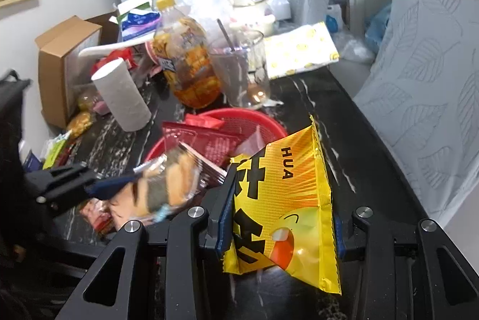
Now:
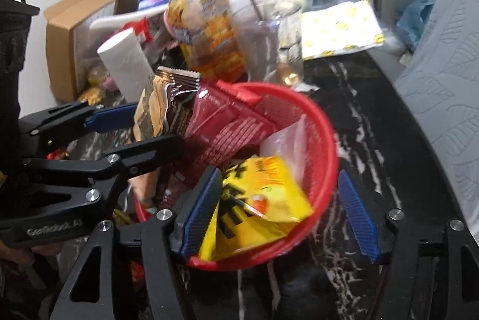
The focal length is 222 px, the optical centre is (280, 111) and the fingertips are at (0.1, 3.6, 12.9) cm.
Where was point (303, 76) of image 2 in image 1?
[270, 93]
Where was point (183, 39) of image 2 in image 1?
[167, 67]
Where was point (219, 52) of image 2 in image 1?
[198, 77]
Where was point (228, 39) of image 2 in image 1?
[205, 66]
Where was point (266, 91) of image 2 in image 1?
[230, 114]
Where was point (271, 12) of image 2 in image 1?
[240, 41]
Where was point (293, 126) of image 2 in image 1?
[253, 138]
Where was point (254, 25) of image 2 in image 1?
[227, 53]
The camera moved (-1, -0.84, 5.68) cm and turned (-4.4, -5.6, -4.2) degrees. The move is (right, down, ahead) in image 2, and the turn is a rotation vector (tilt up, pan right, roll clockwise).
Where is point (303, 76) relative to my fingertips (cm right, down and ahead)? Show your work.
In image 1: (270, 93)
Lens distortion: small
With the camera's turn undone = (270, 93) rotated by (4.4, 5.6, 4.2) degrees = (294, 76)
Disparity in x = 294 - 303 = -9 px, too small to triangulate
Depth ≈ 30.0 cm
Right of the camera = (x - centre x) × depth / focal length = (303 - 280) × 30.0 / 222 = 3.1 cm
Down from the camera = (y - centre y) × depth / focal length = (76 - 111) × 30.0 / 222 = -4.7 cm
From the fingertips = (right, down, depth) - fingertips = (3.1, -4.7, 30.0) - (0.1, 3.6, 12.9) = (3.0, -8.3, 17.1) cm
Between the fingers? no
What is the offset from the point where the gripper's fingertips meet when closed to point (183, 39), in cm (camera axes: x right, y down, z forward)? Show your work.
In image 1: (167, 67)
Lens distortion: too large to triangulate
Depth ≈ 28.3 cm
Right of the camera ≈ -13.9 cm
Down from the camera ≈ -10.4 cm
From the fingertips = (right, down, depth) - fingertips = (-13.9, -10.4, 28.3) - (0.1, 3.6, 12.9) = (-14.0, -14.0, 15.4) cm
Between the fingers? no
